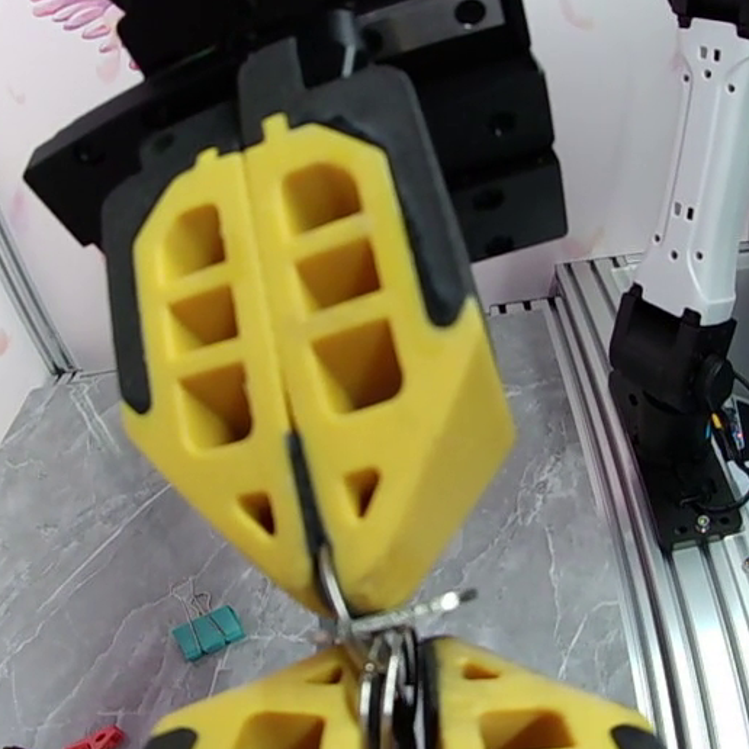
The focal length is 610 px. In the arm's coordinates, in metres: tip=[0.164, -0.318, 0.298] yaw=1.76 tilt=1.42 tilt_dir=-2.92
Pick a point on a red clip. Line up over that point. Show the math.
Red clip: pixel (95, 743)
Going straight down, the gripper lands at: (423, 655)
Error right in the image ≈ -0.294 m
Error up in the image ≈ 0.051 m (measured in the arm's xy plane; from this camera angle, the point appears below the landing spot)
Image right, in the arm's axes = (cos(yaw), sin(yaw)) = (cos(1.76), sin(1.76)) = (-0.188, 0.982)
Image up, in the arm's axes = (-sin(yaw), cos(yaw)) = (-0.982, -0.188)
Move = error right · image right + error up · image up = -0.294 · (-0.188, 0.982) + 0.051 · (-0.982, -0.188) = (0.005, -0.298) m
Target = tip + move = (0.164, -0.318) + (0.005, -0.298) = (0.169, -0.616) m
Distance to move = √(0.005² + (-0.298)²) = 0.298 m
Lined up before the move (within 0.02 m)? 0.298 ≥ 0.02, so no
